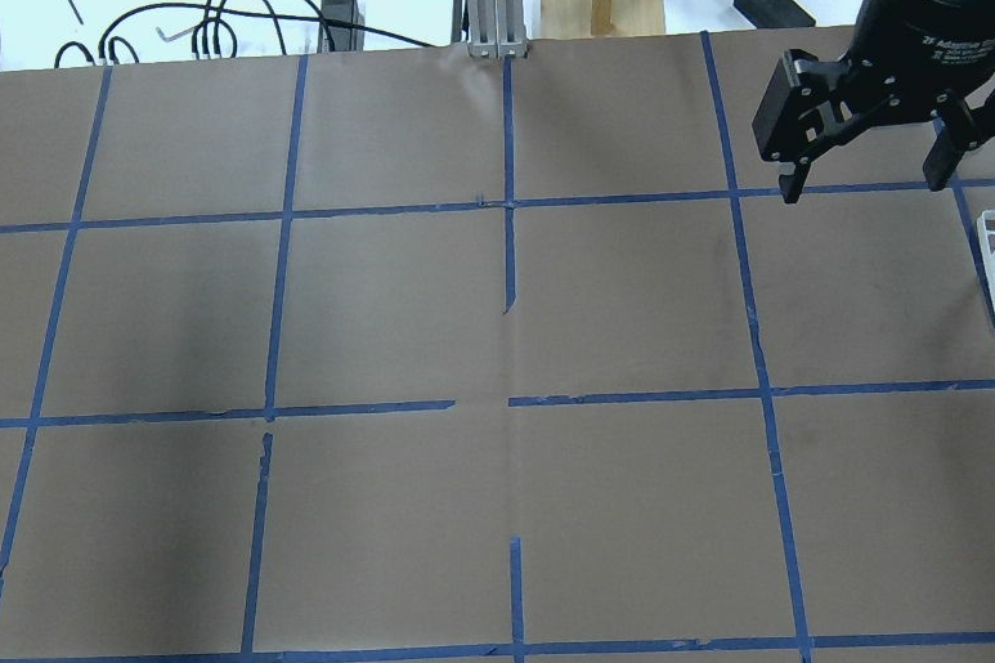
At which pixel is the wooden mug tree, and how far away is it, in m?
(601, 7), 1.144 m
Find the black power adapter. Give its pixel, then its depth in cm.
(760, 0), 116.3 cm
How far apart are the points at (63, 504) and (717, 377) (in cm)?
64.7
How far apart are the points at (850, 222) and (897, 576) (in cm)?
37.8
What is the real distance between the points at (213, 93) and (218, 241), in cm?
21.9
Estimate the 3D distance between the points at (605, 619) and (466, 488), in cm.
17.6
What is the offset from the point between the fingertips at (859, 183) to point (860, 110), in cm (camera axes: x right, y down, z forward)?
-3.1, -2.0, -7.7
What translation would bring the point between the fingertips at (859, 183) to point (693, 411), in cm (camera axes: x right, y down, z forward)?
-4.0, 14.3, 29.6
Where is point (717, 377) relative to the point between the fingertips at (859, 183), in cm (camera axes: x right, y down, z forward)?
-1.2, 11.0, 31.3
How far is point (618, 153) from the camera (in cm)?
100.0
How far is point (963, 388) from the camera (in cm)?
86.5
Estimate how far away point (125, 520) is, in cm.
86.0
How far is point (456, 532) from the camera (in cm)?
83.3
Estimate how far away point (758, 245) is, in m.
0.944
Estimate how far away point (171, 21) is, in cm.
123.5
